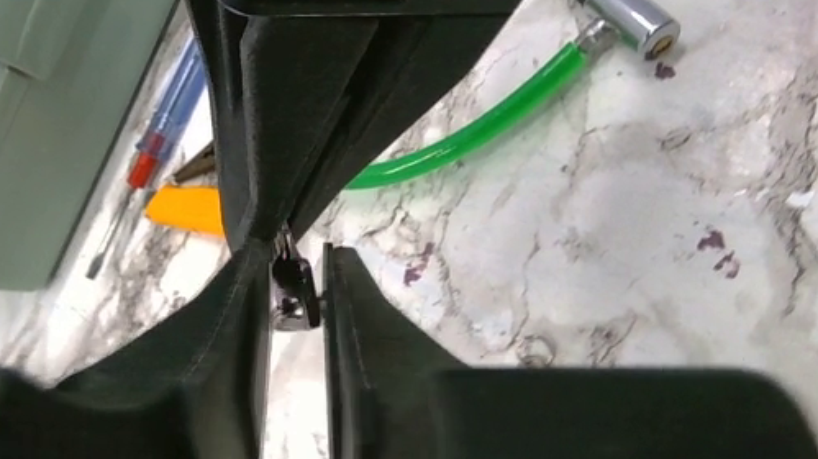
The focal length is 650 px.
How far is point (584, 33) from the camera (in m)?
0.298
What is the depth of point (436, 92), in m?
0.130
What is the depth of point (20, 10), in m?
0.408
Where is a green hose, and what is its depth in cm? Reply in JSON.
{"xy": [564, 66], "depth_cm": 29.9}
